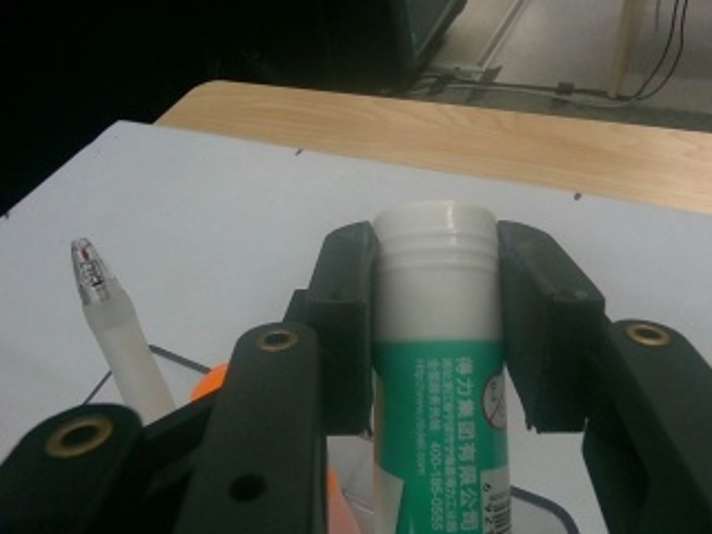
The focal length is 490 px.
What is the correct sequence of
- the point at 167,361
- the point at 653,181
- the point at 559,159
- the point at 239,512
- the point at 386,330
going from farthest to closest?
the point at 559,159 > the point at 653,181 > the point at 167,361 > the point at 386,330 > the point at 239,512

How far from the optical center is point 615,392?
64 millimetres

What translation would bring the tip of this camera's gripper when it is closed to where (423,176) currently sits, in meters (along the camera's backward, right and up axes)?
(-0.206, 0.026, 0.066)

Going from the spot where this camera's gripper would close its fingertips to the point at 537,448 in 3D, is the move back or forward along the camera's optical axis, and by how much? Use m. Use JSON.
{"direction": "forward", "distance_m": 0.085}

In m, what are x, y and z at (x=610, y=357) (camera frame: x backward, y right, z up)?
(-0.067, 0.037, -0.013)

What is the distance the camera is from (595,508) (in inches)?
6.99

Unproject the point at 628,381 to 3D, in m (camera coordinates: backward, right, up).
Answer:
(-0.061, 0.036, -0.015)

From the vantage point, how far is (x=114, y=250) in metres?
0.343

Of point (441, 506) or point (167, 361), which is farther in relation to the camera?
point (167, 361)

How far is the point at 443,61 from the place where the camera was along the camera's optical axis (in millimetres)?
1738

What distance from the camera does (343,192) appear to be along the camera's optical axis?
32.5cm

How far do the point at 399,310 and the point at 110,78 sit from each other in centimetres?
109.2

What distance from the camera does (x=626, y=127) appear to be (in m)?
0.335

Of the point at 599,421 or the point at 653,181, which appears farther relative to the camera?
the point at 653,181

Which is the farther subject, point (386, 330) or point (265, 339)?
point (386, 330)

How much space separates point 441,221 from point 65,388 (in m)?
0.263

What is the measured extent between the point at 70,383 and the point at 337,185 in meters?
0.194

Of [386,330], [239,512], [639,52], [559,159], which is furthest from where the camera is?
[639,52]

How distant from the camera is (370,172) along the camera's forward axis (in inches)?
13.07

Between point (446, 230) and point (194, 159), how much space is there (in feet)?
1.104

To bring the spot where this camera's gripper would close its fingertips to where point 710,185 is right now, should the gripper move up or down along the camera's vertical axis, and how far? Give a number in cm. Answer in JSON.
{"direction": "up", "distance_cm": 5.8}

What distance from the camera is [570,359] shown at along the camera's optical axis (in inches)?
2.93

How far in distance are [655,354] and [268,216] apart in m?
0.285

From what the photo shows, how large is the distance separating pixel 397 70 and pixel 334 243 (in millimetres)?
1523

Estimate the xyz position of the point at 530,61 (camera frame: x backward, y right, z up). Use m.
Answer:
(-1.631, 0.609, 0.718)

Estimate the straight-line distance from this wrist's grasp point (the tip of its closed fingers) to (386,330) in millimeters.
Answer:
22

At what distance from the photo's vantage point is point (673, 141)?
316mm
